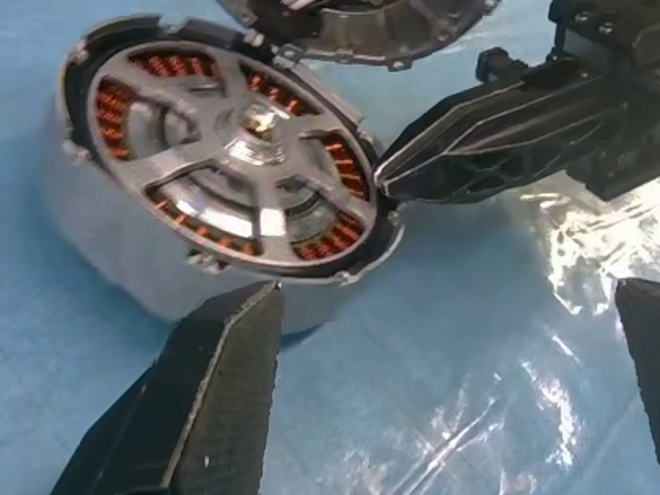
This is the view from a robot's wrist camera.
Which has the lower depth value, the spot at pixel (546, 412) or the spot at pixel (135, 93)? spot at pixel (135, 93)
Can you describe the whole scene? A round, silvery motor part with a spoked face and orange windings sits on a blue surface, with part of another round metal piece behind it. A dark robotic gripper reaches in from the right and its tip is at the motor's rim. Two dark jaws stick up from the bottom of the view, and shiny, wrinkled plastic-like material catches the light at the lower right.
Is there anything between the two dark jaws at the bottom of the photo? No, they're open and empty
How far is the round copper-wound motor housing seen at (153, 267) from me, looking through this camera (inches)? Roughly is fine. 6
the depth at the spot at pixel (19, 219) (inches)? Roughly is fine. 7
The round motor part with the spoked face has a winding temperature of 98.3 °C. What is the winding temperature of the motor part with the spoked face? 98.3 °C
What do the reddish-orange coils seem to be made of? Copper wire
